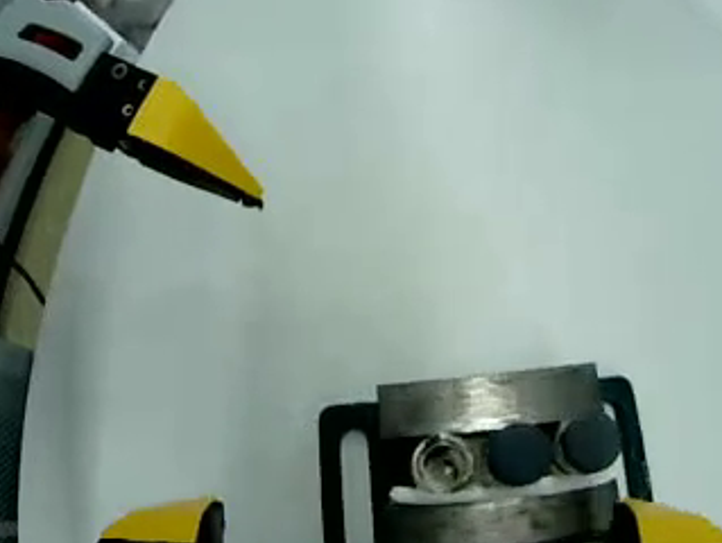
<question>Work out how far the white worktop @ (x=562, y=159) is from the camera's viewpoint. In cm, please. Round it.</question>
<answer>25 centimetres</answer>
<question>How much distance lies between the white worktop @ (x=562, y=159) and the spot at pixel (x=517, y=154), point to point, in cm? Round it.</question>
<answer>3 centimetres</answer>
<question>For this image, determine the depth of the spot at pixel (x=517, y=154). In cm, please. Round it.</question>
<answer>26 centimetres</answer>
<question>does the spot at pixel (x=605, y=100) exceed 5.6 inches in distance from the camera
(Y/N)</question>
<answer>Y</answer>
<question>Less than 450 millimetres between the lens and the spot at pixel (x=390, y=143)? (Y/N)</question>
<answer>Y</answer>
